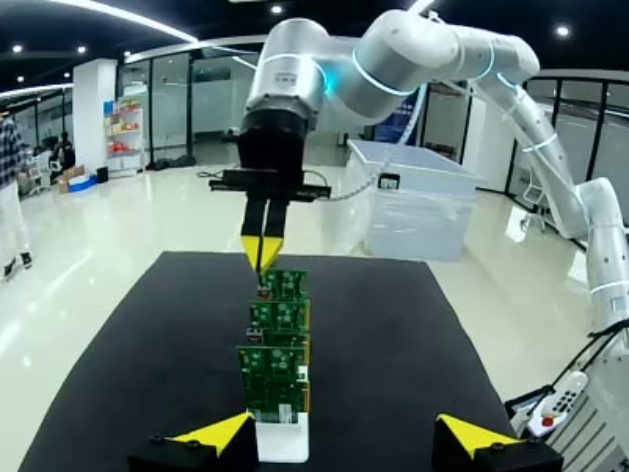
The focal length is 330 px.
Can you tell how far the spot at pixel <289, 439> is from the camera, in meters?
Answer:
Roughly 0.336m.
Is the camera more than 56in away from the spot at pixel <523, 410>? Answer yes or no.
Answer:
No.
